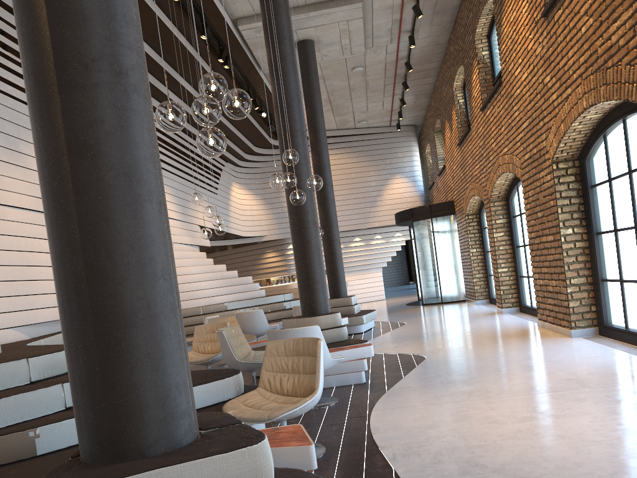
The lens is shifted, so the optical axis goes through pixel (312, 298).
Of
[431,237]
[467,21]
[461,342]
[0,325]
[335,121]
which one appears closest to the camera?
[0,325]

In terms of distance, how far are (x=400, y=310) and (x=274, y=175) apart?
31.9 ft

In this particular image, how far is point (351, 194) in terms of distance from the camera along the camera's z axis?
19.4 meters

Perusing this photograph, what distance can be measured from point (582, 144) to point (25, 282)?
22.7 feet

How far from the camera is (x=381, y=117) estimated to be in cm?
1808

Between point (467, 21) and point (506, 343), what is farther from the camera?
point (467, 21)

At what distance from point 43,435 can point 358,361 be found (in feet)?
11.2

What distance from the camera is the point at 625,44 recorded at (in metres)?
4.67

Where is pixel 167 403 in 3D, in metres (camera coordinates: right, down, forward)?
(-0.45, 0.32, 1.68)

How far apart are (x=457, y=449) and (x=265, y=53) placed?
10350 millimetres

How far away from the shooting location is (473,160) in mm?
11647

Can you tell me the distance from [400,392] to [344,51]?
366 inches

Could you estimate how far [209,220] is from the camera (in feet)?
48.0

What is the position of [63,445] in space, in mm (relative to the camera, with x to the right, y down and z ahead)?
(-1458, 862, 3219)

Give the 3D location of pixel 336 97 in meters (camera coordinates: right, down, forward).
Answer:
(0.68, -5.65, 15.44)

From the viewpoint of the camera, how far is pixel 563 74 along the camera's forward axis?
6113 mm

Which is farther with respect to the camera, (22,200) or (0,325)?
(22,200)

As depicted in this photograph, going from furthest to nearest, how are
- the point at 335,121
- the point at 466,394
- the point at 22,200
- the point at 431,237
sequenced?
the point at 335,121
the point at 431,237
the point at 22,200
the point at 466,394

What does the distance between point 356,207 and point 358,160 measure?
64.7 inches

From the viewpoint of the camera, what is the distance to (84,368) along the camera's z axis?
164 cm

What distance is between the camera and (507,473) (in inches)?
115

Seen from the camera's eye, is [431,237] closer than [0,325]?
No

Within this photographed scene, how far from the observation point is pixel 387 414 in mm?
4463
